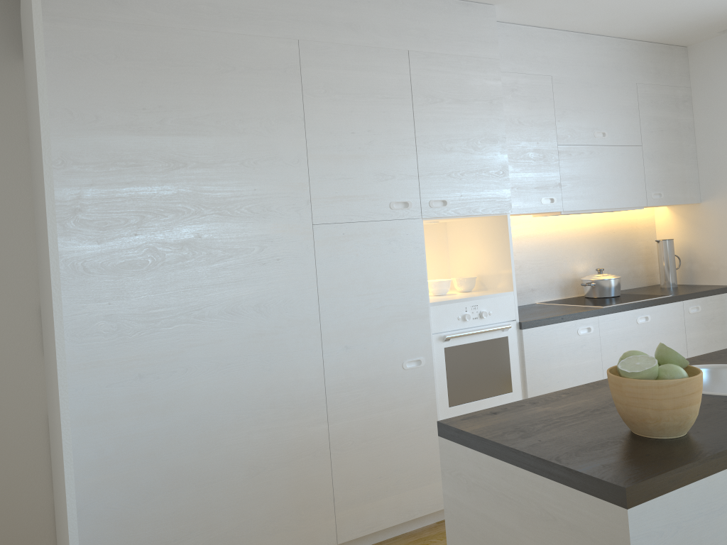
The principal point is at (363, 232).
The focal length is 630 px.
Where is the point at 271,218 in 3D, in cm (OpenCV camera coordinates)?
(-41, -6, 277)

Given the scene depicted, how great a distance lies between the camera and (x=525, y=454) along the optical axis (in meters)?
1.40

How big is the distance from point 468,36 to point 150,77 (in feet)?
5.56

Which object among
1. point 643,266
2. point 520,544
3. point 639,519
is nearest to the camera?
point 639,519

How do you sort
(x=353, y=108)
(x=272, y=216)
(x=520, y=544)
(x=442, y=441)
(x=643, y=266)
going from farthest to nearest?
(x=643, y=266), (x=353, y=108), (x=272, y=216), (x=442, y=441), (x=520, y=544)

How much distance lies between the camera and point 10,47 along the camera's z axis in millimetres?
2851

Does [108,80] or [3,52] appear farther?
[3,52]

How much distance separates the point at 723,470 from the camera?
51.6 inches

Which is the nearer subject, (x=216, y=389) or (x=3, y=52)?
(x=216, y=389)

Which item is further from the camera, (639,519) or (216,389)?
(216,389)

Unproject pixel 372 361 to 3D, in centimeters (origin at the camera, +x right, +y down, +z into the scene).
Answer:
(4, 61, 297)

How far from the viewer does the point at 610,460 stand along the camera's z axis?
4.29ft

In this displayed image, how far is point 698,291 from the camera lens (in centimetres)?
423

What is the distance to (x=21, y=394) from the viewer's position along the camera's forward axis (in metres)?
2.80

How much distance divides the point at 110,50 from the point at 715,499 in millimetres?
2447

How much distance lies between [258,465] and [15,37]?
2.20m

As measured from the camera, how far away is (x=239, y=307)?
268 centimetres

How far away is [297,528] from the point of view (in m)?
2.75

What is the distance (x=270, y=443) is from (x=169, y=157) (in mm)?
1286

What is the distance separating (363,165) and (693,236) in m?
2.97

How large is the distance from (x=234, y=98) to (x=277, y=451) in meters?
1.54

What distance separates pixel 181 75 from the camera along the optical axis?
2.61 metres

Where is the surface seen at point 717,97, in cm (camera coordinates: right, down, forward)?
(250, -96, 444)
